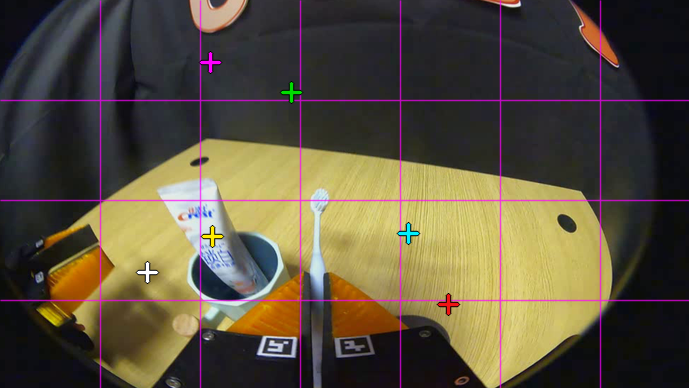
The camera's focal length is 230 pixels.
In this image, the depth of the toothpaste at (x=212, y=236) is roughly 129 mm.
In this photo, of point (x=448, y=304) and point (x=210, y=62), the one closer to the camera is point (x=448, y=304).
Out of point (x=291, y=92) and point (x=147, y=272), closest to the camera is point (x=147, y=272).
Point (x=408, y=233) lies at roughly 294 mm from the camera.
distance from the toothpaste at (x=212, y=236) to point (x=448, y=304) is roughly 236 mm
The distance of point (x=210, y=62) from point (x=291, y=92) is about 273 mm.
